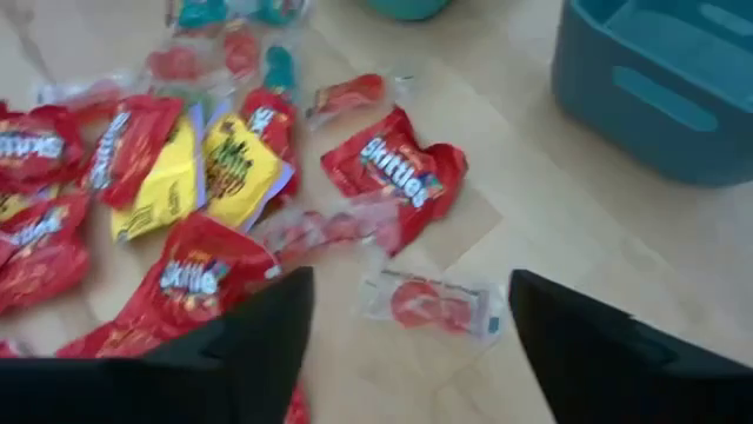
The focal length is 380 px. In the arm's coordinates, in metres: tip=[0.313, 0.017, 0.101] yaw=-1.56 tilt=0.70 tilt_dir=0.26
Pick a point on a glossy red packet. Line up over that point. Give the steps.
Glossy red packet: pixel (40, 137)
Spot straight below the gripper: (435, 308)
Gap right in the image ≈ -0.267 m
Gap up in the image ≈ 0.115 m
Image right, in the arm's axes = (cos(yaw), sin(yaw)) = (cos(-1.56), sin(-1.56)) = (0.011, -1.000)
Image up, in the arm's axes = (-sin(yaw), cos(yaw)) = (1.000, 0.011)
Move = gap right * image right + gap up * image up = -0.267 * (0.011, -1.000) + 0.115 * (1.000, 0.011) = (0.112, 0.268) m
New position = tip + move = (0.313, 0.017) + (0.112, 0.268) = (0.425, 0.285) m
Distance to move = sqrt(0.112^2 + 0.268^2) = 0.290 m
Already lined up (within 0.02 m)? 0.290 >= 0.02, so no
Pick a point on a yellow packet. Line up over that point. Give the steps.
Yellow packet: pixel (171, 196)
Spot straight below the gripper: (435, 308)
Gap right in the image ≈ -0.161 m
Gap up in the image ≈ 0.069 m
Image right, in the arm's axes = (cos(yaw), sin(yaw)) = (cos(-1.56), sin(-1.56)) = (0.011, -1.000)
Image up, in the arm's axes = (-sin(yaw), cos(yaw)) = (1.000, 0.011)
Move = gap right * image right + gap up * image up = -0.161 * (0.011, -1.000) + 0.069 * (1.000, 0.011) = (0.067, 0.162) m
New position = tip + move = (0.313, 0.017) + (0.067, 0.162) = (0.380, 0.179) m
Distance to move = sqrt(0.067^2 + 0.162^2) = 0.175 m
Already lined up (within 0.02 m)? 0.175 >= 0.02, so no
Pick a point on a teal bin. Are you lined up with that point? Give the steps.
Teal bin: pixel (652, 66)
Spot straight below the gripper: (435, 308)
Gap right in the image ≈ 0.099 m
Gap up in the image ≈ 0.093 m
Image right, in the arm's axes = (cos(yaw), sin(yaw)) = (cos(-1.56), sin(-1.56)) = (0.011, -1.000)
Image up, in the arm's axes = (-sin(yaw), cos(yaw)) = (1.000, 0.011)
Move = gap right * image right + gap up * image up = 0.099 * (0.011, -1.000) + 0.093 * (1.000, 0.011) = (0.094, -0.098) m
New position = tip + move = (0.313, 0.017) + (0.094, -0.098) = (0.407, -0.081) m
Distance to move = sqrt(0.094^2 + (-0.098)^2) = 0.136 m
Lined up (within 0.02 m)? 0.136 >= 0.02, so no
